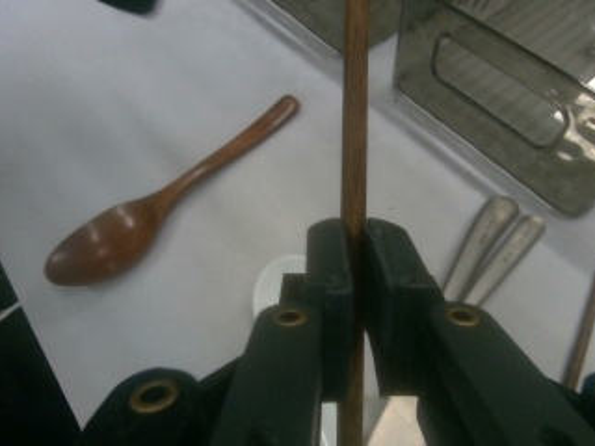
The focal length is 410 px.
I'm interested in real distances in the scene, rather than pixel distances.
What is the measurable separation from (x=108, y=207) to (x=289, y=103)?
13.4 cm

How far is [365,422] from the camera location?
0.18m

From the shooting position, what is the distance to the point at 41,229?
25.3 cm

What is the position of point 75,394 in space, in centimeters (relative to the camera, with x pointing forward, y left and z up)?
(20.4, 10.9, -8.5)

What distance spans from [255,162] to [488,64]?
5.69 inches

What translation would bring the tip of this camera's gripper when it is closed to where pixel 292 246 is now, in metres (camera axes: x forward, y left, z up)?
(0.119, 0.017, -0.007)

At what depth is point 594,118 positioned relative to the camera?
0.17 meters

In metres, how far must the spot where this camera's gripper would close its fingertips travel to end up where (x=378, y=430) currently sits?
0.10

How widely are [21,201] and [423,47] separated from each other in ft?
0.88

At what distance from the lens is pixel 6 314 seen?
29.8 centimetres

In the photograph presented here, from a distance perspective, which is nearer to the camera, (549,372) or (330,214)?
(549,372)

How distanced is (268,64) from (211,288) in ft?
0.58

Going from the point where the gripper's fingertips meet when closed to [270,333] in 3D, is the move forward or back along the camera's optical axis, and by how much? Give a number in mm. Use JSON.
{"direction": "back", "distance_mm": 51}

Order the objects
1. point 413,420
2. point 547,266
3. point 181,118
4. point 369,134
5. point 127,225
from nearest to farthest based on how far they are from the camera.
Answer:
point 413,420 < point 547,266 < point 127,225 < point 369,134 < point 181,118

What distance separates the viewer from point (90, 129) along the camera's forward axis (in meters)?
0.29

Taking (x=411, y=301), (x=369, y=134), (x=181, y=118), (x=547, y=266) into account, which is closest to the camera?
(x=411, y=301)

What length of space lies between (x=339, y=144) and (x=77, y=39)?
241 mm

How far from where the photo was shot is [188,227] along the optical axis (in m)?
0.24

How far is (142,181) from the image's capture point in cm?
26.4

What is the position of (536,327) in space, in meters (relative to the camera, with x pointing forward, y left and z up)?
(0.195, -0.119, -0.053)

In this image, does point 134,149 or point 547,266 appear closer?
point 547,266

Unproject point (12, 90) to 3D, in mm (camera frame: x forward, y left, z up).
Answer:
(316, 216, 101)

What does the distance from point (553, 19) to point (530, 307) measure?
0.23 meters

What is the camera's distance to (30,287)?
0.772 feet

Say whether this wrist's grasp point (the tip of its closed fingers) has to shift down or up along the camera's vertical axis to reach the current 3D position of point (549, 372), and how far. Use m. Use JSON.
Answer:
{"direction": "down", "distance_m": 0.064}

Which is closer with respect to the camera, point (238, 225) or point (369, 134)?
point (238, 225)

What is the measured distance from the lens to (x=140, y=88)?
305 millimetres
